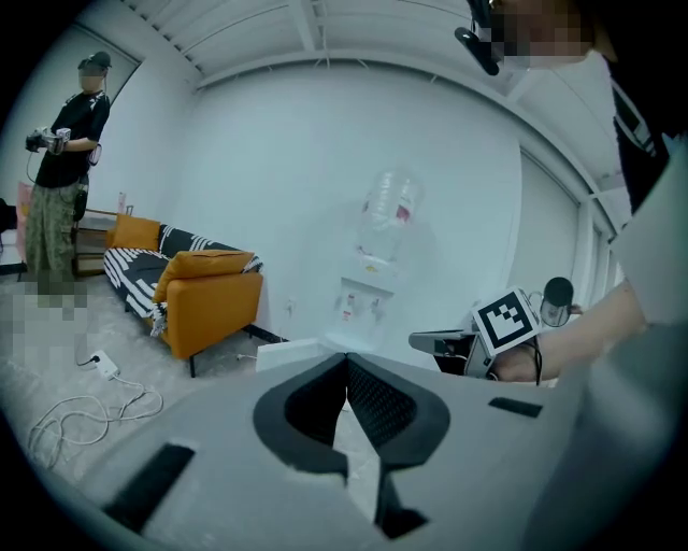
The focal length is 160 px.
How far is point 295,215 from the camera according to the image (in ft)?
3.597

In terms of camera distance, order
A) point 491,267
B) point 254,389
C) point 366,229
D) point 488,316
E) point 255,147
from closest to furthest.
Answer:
point 254,389, point 488,316, point 366,229, point 491,267, point 255,147

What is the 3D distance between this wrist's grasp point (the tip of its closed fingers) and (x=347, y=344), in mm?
664

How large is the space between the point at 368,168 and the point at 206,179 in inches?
60.61

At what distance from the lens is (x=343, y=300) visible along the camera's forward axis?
2.452 feet

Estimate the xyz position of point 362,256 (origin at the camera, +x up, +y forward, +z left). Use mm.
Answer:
(82, 701, -80)

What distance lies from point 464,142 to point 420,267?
3.597 ft

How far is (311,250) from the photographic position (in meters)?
1.102

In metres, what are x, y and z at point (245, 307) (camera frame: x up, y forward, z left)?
(-0.227, 1.039, 0.703)

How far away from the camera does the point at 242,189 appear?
44.70 inches

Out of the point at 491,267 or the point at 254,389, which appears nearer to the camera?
the point at 254,389

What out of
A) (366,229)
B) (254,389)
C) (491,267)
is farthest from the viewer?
(491,267)

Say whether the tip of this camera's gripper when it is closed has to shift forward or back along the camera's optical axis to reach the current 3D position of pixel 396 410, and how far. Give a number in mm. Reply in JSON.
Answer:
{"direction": "back", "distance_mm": 49}

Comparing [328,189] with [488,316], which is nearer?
[488,316]

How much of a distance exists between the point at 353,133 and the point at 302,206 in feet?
2.236

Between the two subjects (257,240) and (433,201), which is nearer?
(433,201)

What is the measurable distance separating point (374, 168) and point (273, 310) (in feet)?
4.202

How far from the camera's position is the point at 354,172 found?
40.11 inches

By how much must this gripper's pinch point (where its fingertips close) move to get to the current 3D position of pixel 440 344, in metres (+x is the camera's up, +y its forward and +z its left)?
(-0.050, 0.100, -0.133)

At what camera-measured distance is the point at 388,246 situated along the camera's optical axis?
2.496ft

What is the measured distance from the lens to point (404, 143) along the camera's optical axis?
953 millimetres

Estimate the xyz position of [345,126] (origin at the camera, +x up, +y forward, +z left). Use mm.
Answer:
(1150, 993, -8)

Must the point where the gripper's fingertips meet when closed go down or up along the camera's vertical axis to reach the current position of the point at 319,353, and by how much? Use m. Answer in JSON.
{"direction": "down", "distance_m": 0.360}

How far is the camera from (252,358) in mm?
974

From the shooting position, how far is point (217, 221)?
1186 mm

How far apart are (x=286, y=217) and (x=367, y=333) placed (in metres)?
0.944

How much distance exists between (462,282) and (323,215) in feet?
3.559
